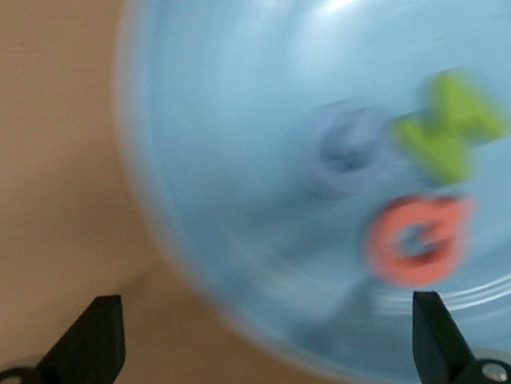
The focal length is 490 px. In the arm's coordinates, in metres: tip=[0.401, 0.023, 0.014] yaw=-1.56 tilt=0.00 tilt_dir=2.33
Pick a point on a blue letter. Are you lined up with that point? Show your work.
Blue letter: pixel (345, 148)
Spot straight below the gripper: (268, 301)
Gap right in the image ≈ 0.027 m
Gap up in the image ≈ 0.050 m
Image right, in the arm's axes = (cos(yaw), sin(yaw)) = (cos(-1.56), sin(-1.56)) = (0.011, -1.000)
Image up, in the arm's axes = (-sin(yaw), cos(yaw)) = (1.000, 0.011)
Move = gap right × image right + gap up × image up = 0.027 × (0.011, -1.000) + 0.050 × (1.000, 0.011) = (0.050, -0.026) m
New position = tip + move = (0.401, 0.023) + (0.050, -0.026) = (0.451, -0.003) m
Length of the move = √(0.050² + (-0.026)²) = 0.056 m
Lined up (within 0.02 m)? 0.056 ≥ 0.02, so no
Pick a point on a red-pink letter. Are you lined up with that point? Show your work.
Red-pink letter: pixel (418, 238)
Spot straight below the gripper: (268, 301)
Gap right in the image ≈ 0.052 m
Gap up in the image ≈ 0.017 m
Image right, in the arm's axes = (cos(yaw), sin(yaw)) = (cos(-1.56), sin(-1.56)) = (0.011, -1.000)
Image up, in the arm's axes = (-sin(yaw), cos(yaw)) = (1.000, 0.011)
Move = gap right × image right + gap up × image up = 0.052 × (0.011, -1.000) + 0.017 × (1.000, 0.011) = (0.018, -0.052) m
New position = tip + move = (0.401, 0.023) + (0.018, -0.052) = (0.419, -0.029) m
Length of the move = √(0.018² + (-0.052)²) = 0.055 m
Lined up (within 0.02 m)? 0.055 ≥ 0.02, so no
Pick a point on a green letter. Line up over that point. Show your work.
Green letter: pixel (450, 126)
Spot straight below the gripper: (268, 301)
Gap right in the image ≈ 0.062 m
Gap up in the image ≈ 0.057 m
Image right, in the arm's axes = (cos(yaw), sin(yaw)) = (cos(-1.56), sin(-1.56)) = (0.011, -1.000)
Image up, in the arm's axes = (-sin(yaw), cos(yaw)) = (1.000, 0.011)
Move = gap right × image right + gap up × image up = 0.062 × (0.011, -1.000) + 0.057 × (1.000, 0.011) = (0.058, -0.061) m
New position = tip + move = (0.401, 0.023) + (0.058, -0.061) = (0.459, -0.038) m
Length of the move = √(0.058² + (-0.061)²) = 0.084 m
Lined up before moving (within 0.02 m)? 0.084 ≥ 0.02, so no
